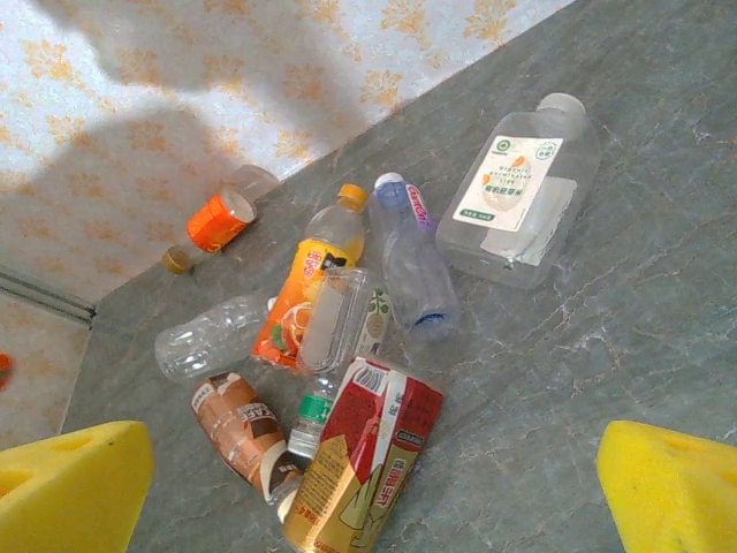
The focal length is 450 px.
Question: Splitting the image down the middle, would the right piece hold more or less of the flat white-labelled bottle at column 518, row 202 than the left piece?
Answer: More

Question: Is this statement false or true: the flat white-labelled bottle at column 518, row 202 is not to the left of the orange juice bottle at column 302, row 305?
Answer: True

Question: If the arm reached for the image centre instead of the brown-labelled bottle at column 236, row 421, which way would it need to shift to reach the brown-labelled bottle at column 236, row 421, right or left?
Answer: Left

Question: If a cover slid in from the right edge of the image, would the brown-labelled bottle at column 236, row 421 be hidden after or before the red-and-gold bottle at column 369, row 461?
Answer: After

